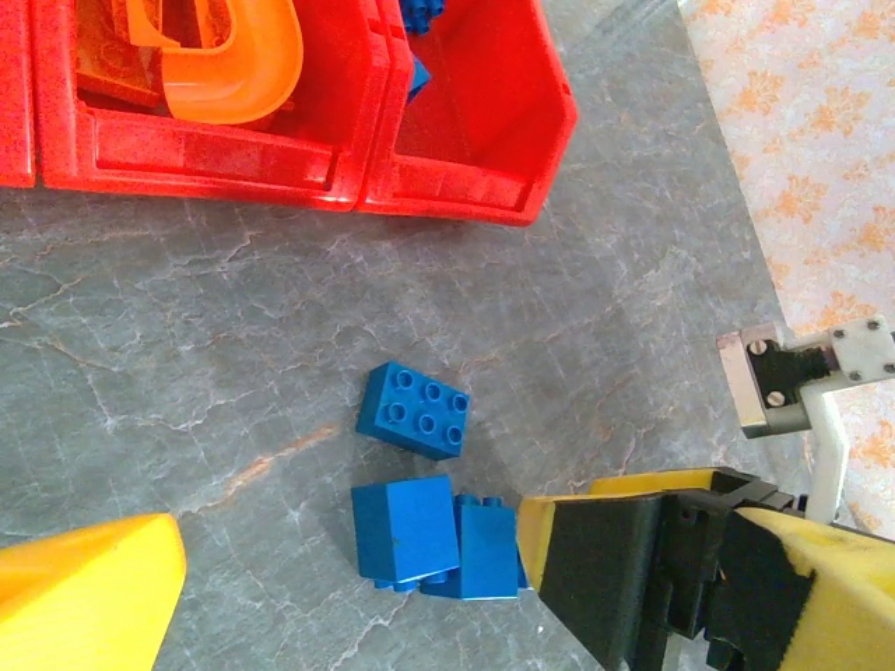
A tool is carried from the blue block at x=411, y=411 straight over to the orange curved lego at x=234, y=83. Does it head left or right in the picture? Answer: Left.
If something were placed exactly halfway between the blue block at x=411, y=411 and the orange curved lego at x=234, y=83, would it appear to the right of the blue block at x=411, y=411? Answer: No.
